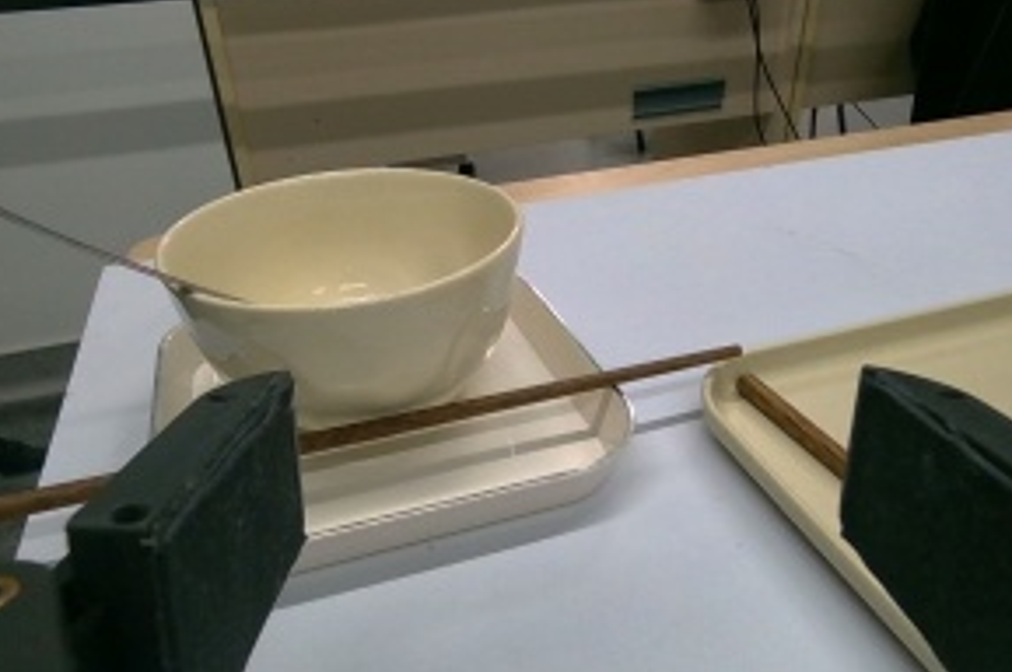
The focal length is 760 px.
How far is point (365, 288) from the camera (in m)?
0.314
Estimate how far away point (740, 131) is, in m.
1.757
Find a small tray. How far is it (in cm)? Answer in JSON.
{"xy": [523, 453], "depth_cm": 25.6}
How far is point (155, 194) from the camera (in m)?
1.326
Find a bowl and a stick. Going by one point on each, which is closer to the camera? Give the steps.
Bowl: pixel (365, 257), depth ~ 31.1 cm
Stick: pixel (12, 505), depth ~ 21.0 cm
Compare the depths: 21.0 < 31.1
Closer to the camera: stick
